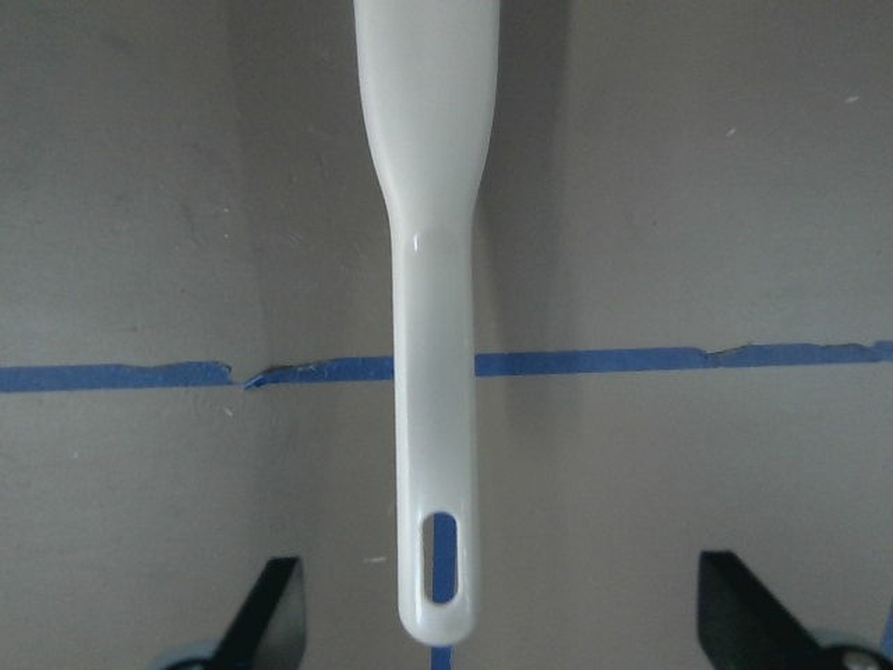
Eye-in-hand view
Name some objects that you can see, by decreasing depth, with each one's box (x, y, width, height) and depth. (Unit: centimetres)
1. blue tape: [246, 341, 647, 47]; 26.5 cm
2. blue tape: [0, 362, 233, 32]; 24.0 cm
3. white plastic spatula: [354, 0, 144, 646]; 17.3 cm

